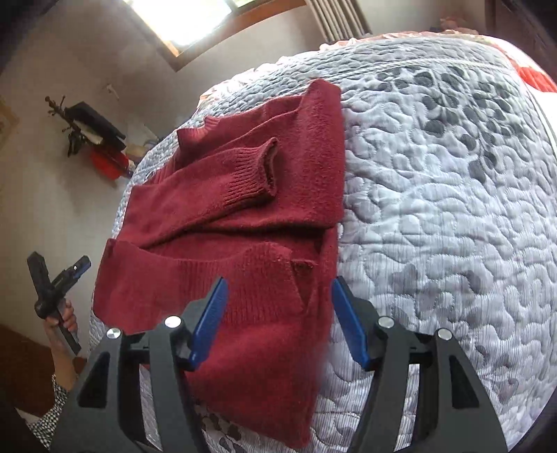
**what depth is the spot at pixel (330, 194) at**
Maybe 18.1 cm.

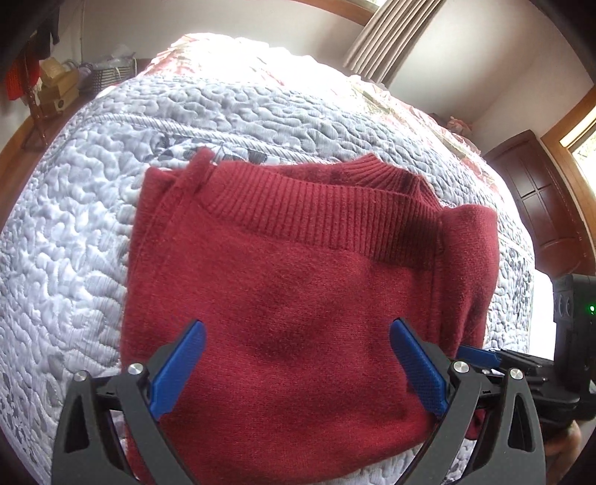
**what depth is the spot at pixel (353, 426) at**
Maybe 14.6 cm.

